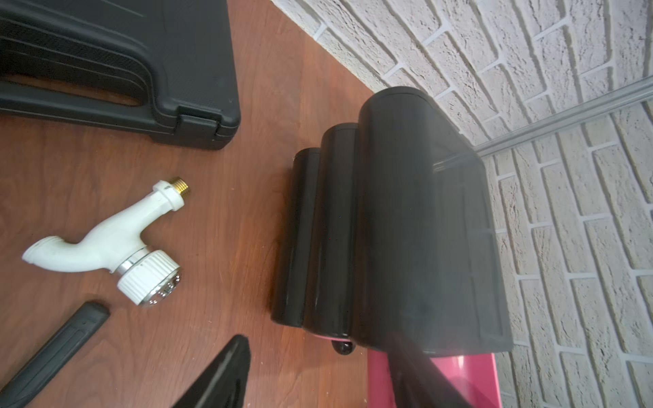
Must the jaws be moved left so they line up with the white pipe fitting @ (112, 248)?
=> Yep
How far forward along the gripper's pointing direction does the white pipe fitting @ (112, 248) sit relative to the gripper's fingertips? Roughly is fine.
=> 0.08 m ahead.
